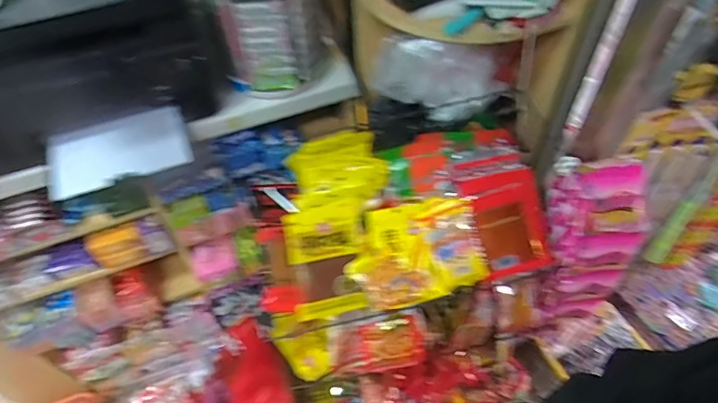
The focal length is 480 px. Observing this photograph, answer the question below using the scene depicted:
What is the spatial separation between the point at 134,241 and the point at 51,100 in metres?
0.398

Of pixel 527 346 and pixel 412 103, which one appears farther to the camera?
pixel 527 346

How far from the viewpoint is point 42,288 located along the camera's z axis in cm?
104.2

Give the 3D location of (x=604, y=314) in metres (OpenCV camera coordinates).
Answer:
(0.778, 0.357, 1.530)

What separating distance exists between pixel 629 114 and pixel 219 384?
0.893 meters

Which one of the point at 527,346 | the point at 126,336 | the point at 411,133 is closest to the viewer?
the point at 411,133

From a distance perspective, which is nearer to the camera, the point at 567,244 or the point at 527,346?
the point at 567,244

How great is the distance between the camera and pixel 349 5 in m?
0.885

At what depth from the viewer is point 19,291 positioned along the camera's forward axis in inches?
40.54

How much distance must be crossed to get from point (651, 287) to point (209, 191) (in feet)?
4.603

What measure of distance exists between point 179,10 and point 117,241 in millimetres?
527

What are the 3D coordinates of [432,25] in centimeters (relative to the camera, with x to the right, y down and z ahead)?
(11.2, -27.0, 74.2)

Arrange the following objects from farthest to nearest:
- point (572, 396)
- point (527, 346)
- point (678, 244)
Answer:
point (527, 346) → point (678, 244) → point (572, 396)

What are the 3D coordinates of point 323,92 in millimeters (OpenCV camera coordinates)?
(-68, -212, 935)

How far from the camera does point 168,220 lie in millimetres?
1055

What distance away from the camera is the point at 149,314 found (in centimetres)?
122.3

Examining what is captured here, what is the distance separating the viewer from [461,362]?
100.2 centimetres

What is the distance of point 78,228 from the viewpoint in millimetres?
964

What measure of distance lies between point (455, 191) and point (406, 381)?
0.437m

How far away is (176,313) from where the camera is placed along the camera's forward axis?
128.5 cm

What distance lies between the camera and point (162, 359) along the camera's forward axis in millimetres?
1349

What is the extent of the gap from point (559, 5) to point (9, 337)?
1.296 m

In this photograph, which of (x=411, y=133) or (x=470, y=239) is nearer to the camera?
(x=470, y=239)
